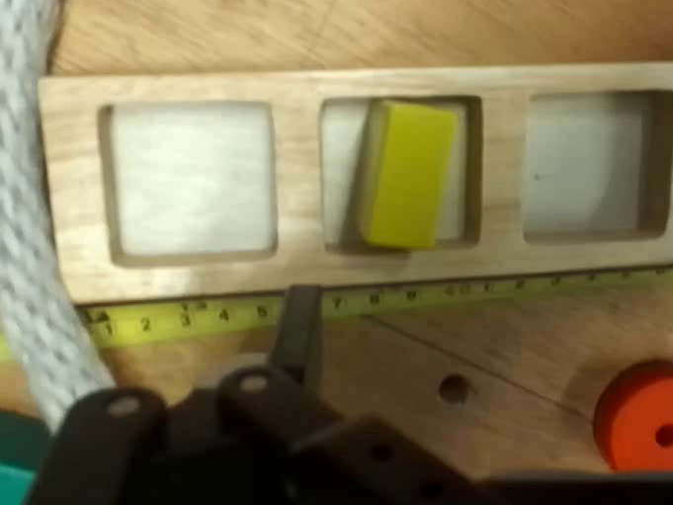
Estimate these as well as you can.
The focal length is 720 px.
- width of the yellow block in scene: 20 millimeters.
- true distance the yellow block at (412, 129) to the wooden board at (227, 189): 47 millimeters.
- the yellow block distance from lens: 165 millimeters.
- the yellow block length: 34 millimeters.
